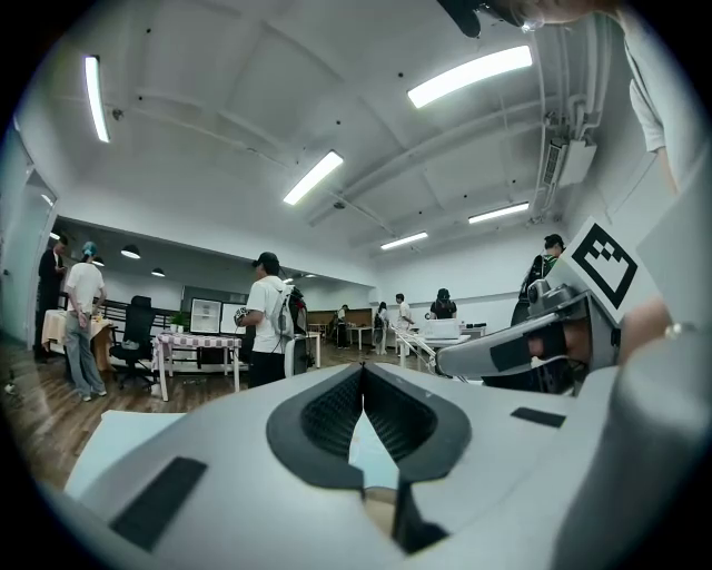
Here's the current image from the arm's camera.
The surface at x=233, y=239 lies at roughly 2.63 metres from the camera.
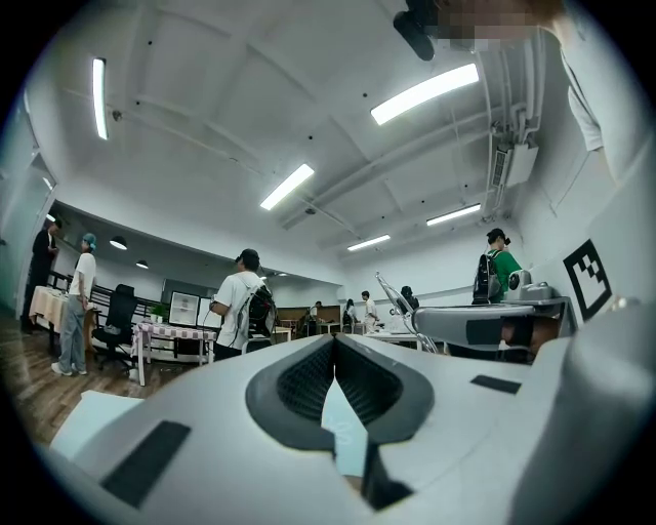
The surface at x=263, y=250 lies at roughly 3.54 metres from the camera.
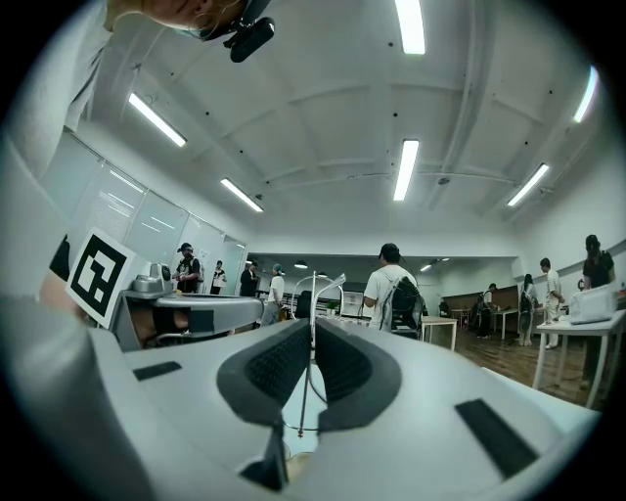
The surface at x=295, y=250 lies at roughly 3.99 metres from the camera.
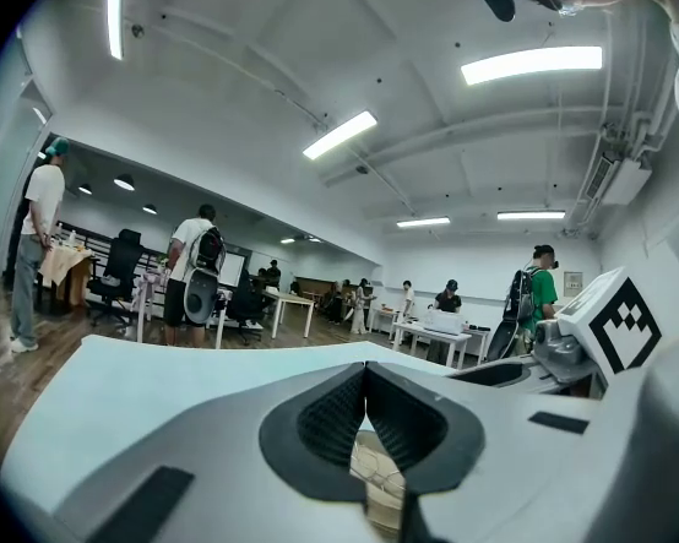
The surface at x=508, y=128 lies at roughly 1.42 metres from the camera.
